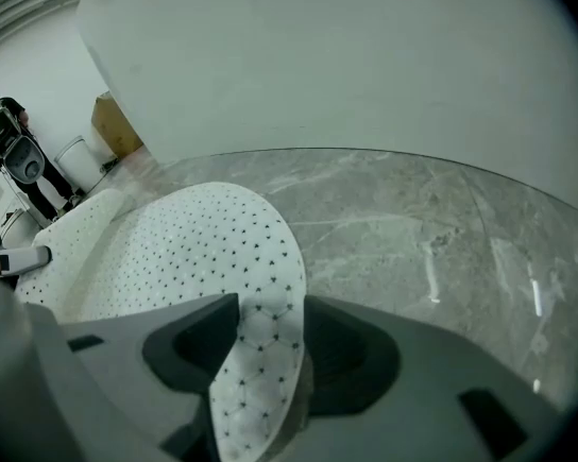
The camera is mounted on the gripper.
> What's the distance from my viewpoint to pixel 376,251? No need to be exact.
5 inches
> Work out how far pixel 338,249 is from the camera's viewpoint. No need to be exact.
5 inches
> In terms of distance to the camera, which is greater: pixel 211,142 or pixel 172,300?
pixel 211,142
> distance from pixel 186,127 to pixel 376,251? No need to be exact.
15 inches
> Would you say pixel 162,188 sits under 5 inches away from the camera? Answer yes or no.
no
